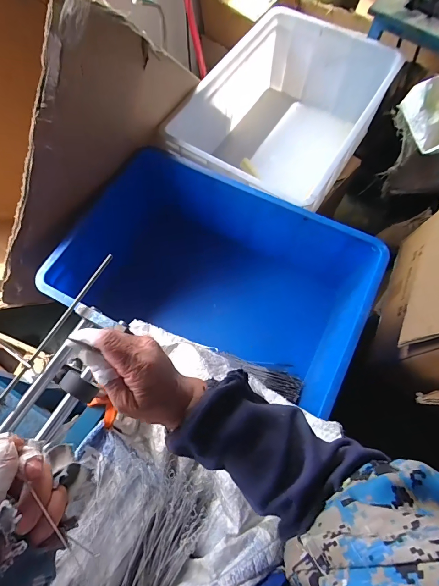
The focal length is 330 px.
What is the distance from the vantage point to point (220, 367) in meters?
0.523

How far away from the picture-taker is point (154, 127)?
2.592ft

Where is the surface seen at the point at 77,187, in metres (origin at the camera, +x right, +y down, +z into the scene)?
(-0.295, -0.219, 0.686)

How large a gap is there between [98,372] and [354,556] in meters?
0.224

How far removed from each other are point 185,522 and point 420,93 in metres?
1.052

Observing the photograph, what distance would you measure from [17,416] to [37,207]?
16.99 inches

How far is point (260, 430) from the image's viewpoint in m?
0.303

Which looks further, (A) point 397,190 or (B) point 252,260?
(A) point 397,190

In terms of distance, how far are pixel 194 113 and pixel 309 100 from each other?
1.685ft

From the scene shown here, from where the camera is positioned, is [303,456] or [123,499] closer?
[303,456]

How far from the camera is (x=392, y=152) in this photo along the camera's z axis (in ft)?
3.514

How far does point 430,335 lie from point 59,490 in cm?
55.8

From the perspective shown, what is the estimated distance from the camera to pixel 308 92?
1.132m

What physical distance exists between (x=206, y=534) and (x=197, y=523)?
0.016m

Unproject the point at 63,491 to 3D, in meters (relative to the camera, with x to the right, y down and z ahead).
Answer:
(-0.112, 0.142, 0.237)

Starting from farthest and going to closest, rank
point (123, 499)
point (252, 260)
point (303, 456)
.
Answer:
point (252, 260), point (123, 499), point (303, 456)

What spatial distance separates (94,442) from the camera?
440 millimetres

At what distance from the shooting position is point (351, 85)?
104.0cm

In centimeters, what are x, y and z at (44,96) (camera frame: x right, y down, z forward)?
(-28.9, -32.5, 54.6)

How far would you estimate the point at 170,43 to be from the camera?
1.292 metres

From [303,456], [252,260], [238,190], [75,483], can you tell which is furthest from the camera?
[252,260]

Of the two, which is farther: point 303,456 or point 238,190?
point 238,190

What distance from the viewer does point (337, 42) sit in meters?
0.989
